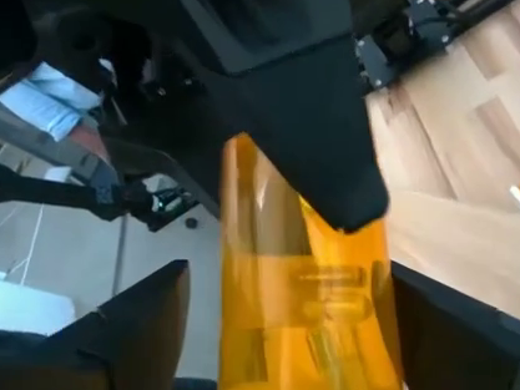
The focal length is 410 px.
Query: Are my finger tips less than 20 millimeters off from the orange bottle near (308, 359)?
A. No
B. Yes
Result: A
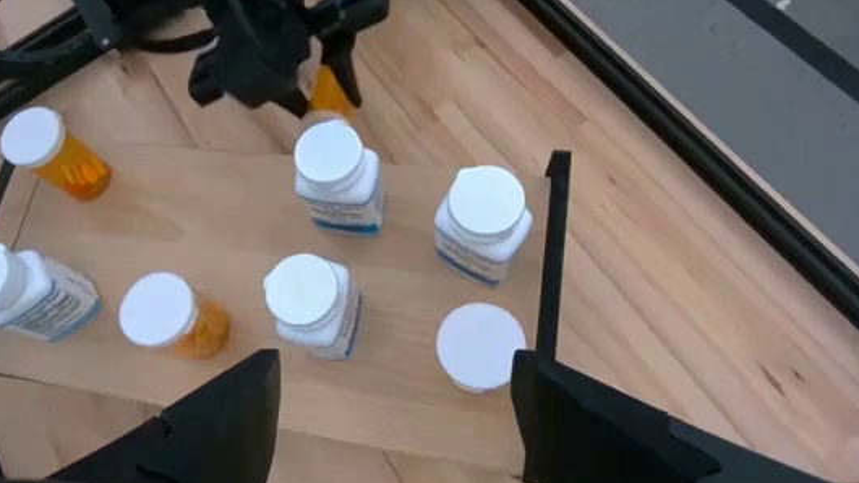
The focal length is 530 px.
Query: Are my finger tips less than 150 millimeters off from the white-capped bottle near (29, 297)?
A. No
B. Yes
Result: A
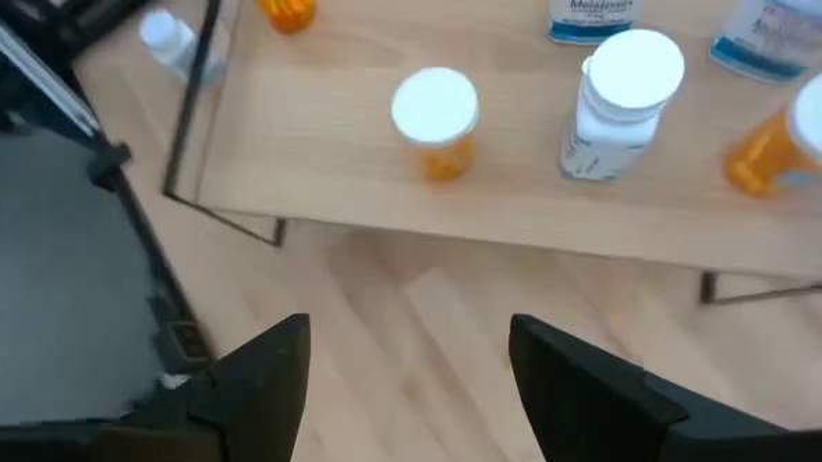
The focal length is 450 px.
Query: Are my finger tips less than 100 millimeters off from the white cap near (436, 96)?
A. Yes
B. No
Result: B
